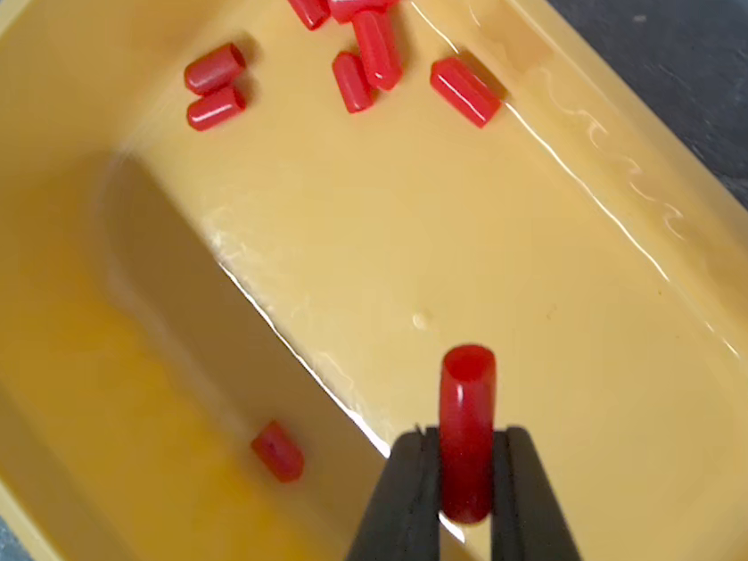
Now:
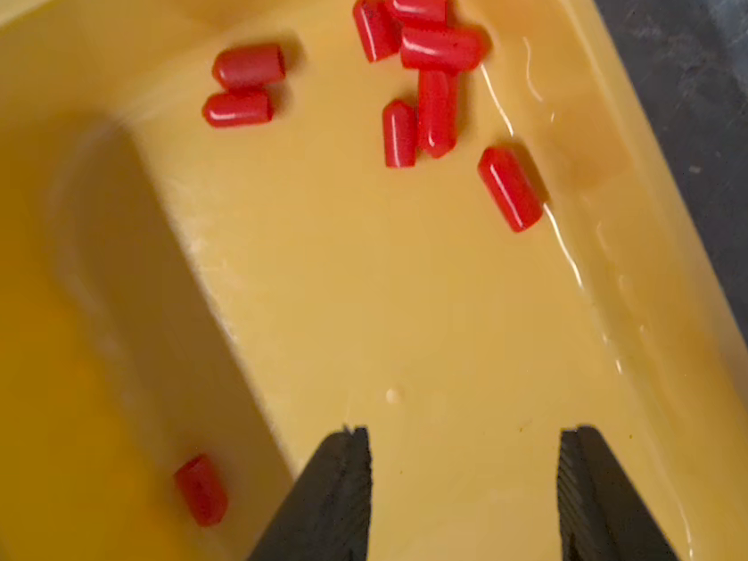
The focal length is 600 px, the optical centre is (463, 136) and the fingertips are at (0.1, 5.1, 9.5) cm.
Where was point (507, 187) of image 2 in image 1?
[460, 91]
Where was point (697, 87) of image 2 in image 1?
out of view
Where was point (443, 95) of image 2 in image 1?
[377, 32]
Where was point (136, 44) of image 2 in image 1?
[119, 82]
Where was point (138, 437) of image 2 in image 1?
[212, 418]
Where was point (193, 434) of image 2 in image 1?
[258, 405]
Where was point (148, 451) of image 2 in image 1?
[224, 429]
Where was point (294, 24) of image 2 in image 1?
[240, 22]
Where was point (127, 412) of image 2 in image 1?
[197, 397]
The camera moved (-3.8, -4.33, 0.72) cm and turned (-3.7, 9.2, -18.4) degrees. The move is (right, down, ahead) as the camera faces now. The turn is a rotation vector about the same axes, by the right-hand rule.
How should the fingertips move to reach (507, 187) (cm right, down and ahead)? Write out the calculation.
Same point in image 1: (460, 91)
Lens distortion: small
Without the rotation = (460, 91) rotated by (3.7, -9.2, 18.4) degrees = (385, 37)
Parallax in y = 37 − 187 = -150 px
Pixels from centre = 37 − 136 = -99 px
Depth = (focal length × move down − pixels from centre × move ahead) ÷ parallax = (600 × (-4.33) − (-99) × 0.72) ÷ (-150) = (-2598 − (-71.28)) ÷ (-150) = -2526.72 ÷ (-150) = 16.8 cm
Right of the camera = (x − centre x) × depth ÷ focal length = (507 − 463) × 16.8 ÷ 600 = 1.2 cm
Down from the camera = (y − centre y) × depth ÷ focal length = (187 − 136) × 16.8 ÷ 600 = 1.4 cm
Offset = (right, down, depth) − fingertips = (1.2, 1.4, 16.8) − (0.1, 5.1, 9.5) = (1.1, -3.7, 7.3) cm
Is that point where the fingertips would close? no
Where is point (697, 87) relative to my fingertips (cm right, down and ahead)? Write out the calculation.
Same point in image 1: out of view, so can't triangulate
Depth by eye ≈ 19.0 cm
Right of the camera ≈ 7.4 cm
Down from the camera ≈ -1.4 cm
Offset = (right, down, depth) − fingertips = (7.4, -1.4, 19.0) − (0.1, 5.1, 9.5) = (7.3, -6.5, 9.5) cm
Is that point where the fingertips would close? no
